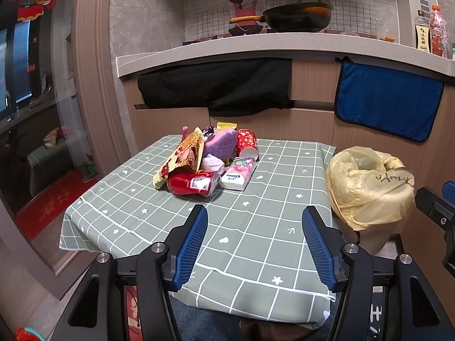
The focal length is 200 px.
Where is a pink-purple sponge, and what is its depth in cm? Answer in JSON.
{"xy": [221, 144], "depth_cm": 46.2}
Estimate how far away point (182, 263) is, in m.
0.07
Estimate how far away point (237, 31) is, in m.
1.03
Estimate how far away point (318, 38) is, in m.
0.46
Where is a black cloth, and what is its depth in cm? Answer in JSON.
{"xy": [237, 87], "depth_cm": 61.3}
